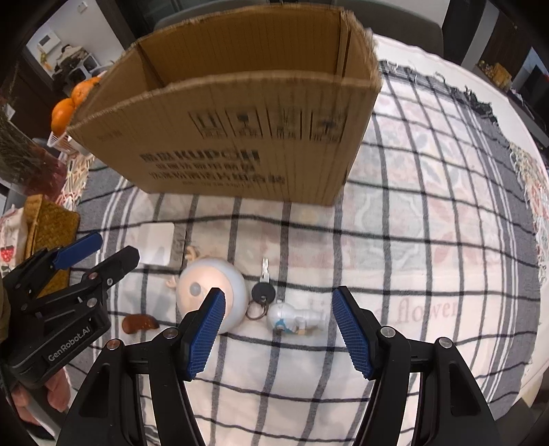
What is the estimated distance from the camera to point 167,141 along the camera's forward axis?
0.389 feet

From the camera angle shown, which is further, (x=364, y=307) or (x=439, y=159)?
(x=439, y=159)

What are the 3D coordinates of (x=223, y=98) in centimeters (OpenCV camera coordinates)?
(-2.5, -6.5, 8.2)

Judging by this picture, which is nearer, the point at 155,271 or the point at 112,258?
the point at 112,258

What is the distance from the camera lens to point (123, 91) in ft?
0.459

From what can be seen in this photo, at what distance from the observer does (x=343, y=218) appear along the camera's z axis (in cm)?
20.4

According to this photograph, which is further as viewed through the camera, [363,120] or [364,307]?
[364,307]

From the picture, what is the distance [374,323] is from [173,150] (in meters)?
0.160

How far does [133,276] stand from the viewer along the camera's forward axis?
0.209m

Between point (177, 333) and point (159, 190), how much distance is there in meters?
0.201

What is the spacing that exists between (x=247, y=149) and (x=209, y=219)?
0.113 meters

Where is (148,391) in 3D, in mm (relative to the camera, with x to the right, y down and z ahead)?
(-160, 192, 171)

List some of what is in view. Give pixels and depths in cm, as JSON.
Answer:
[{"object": "black-headed key", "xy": [264, 288], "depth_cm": 19.0}, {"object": "round white dome light", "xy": [212, 273], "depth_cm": 17.1}]

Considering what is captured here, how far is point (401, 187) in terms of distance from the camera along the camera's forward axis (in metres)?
0.207

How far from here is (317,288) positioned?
0.190m

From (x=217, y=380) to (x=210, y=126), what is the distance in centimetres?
22.3

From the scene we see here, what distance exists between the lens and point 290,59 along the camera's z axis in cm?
16.7

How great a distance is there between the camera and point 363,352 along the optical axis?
6.6 centimetres
